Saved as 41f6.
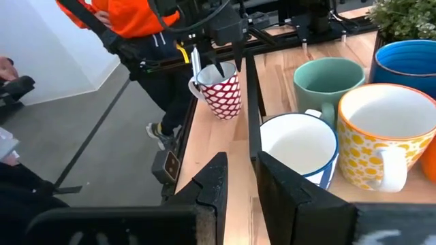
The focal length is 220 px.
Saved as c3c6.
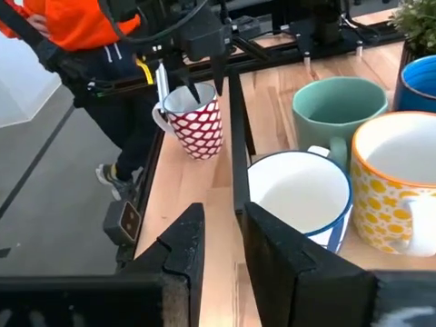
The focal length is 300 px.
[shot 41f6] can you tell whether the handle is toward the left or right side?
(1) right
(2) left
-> 1
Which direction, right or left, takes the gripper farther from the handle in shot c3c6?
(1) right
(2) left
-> 2
